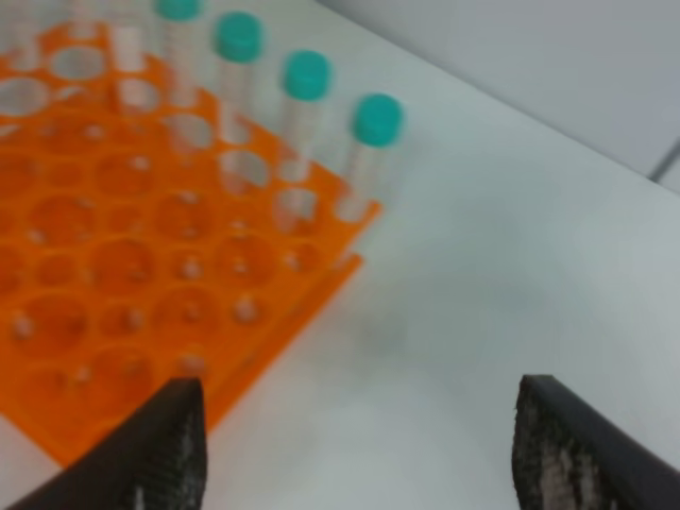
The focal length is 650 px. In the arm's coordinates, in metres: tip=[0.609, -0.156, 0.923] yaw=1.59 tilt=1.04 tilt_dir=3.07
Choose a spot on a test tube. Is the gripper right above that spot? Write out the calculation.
Test tube: at (378, 114)
Spot straight below the gripper: below the picture
Offset right in the picture ≈ 0.027 m
Offset up in the picture ≈ 0.159 m
Picture right, in the arm's axes = (cos(yaw), sin(yaw)) = (cos(1.59), sin(1.59)) = (-0.019, 1.000)
Picture up, in the arm's axes = (-sin(yaw), cos(yaw)) = (-1.000, -0.019)
Move = offset right · picture right + offset up · picture up = 0.027 · (-0.019, 1.000) + 0.159 · (-1.000, -0.019) = (-0.160, 0.024) m
Target = tip + move = (0.609, -0.156) + (-0.160, 0.024) = (0.449, -0.132) m
Length of the move = √((-0.160)² + 0.024²) = 0.162 m
Lined up (within 0.02 m)? 0.162 ≥ 0.02, so no
